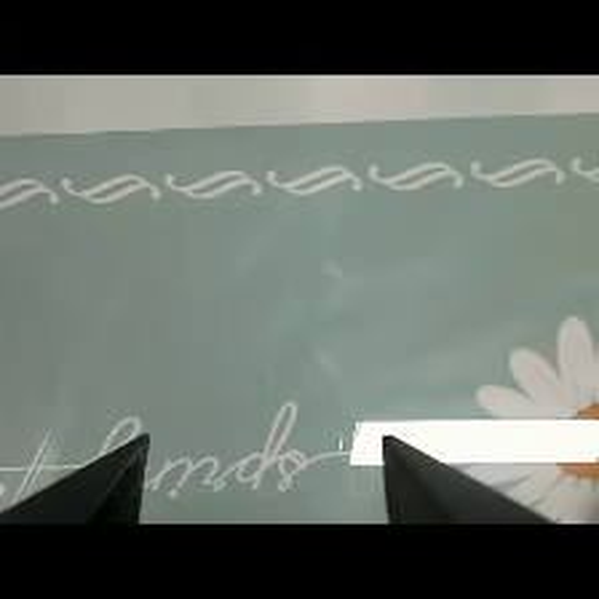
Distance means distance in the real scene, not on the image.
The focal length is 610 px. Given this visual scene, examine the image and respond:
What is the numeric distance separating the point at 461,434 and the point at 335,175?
12.6cm

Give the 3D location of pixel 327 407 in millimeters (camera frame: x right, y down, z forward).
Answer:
(29, 32, 260)

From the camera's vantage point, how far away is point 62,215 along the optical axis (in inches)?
8.89

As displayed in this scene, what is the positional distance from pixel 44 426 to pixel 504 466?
202 millimetres

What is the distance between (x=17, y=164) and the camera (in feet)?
0.716

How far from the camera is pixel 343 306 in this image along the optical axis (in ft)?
0.792

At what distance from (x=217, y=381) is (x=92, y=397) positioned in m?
0.053

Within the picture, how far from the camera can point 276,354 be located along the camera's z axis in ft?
0.819

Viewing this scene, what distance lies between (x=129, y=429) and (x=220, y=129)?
5.13 inches

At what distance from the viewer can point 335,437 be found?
0.874ft

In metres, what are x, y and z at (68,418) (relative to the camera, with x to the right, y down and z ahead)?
(-0.082, 0.036, 0.261)

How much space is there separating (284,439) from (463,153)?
136 mm

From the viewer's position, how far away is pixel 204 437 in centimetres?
26.6

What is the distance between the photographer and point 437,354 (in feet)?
0.821

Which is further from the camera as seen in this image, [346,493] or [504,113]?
[346,493]

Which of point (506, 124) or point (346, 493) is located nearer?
point (506, 124)

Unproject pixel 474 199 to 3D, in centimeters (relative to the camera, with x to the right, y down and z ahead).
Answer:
(7.9, -4.9, 22.5)

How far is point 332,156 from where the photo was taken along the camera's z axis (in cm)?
21.9

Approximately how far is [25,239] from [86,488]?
0.117 m

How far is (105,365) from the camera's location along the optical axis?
251mm
